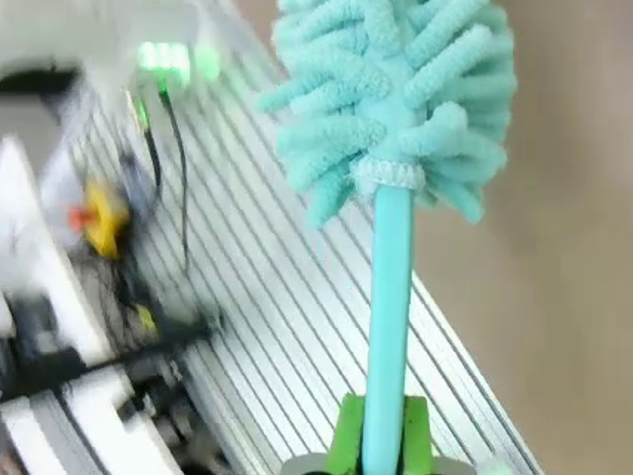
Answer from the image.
Find the depth of point column 117, row 432. In inches, please. 30 inches
Which is at a greater distance from the camera, point column 607, row 166 or point column 384, row 328? Point column 607, row 166
Hey, which is nearer the camera, point column 317, row 342 or point column 347, row 149? Point column 347, row 149
How far back from the lens is point column 331, row 106 (inches)? 5 inches
How far back from the lens is point column 436, row 52 (inches)? 5 inches
Checking: how far is point column 317, row 342 from point column 347, row 149 (inches)? 20 inches
How far is point column 607, row 166 located from point column 117, row 432 (inches)? 29 inches
